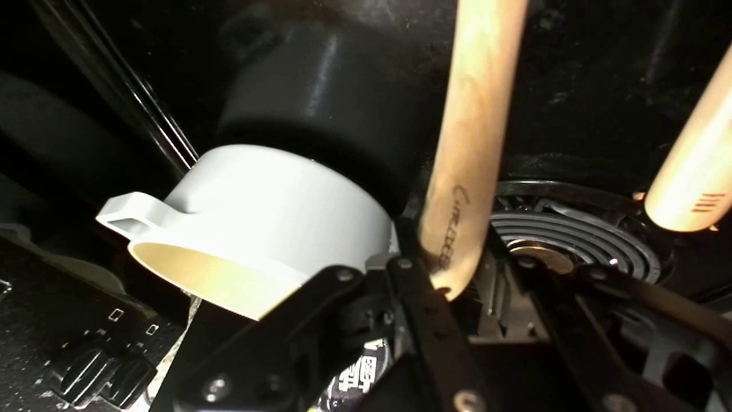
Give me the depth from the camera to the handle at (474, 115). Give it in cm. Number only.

13.2

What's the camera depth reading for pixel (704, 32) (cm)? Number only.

18.6

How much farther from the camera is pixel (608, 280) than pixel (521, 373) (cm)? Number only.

3.0

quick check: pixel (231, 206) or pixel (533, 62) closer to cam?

pixel (533, 62)

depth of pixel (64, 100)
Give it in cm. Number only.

31.8

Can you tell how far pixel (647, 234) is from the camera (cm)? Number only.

31.9

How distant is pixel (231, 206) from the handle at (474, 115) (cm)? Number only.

23.4

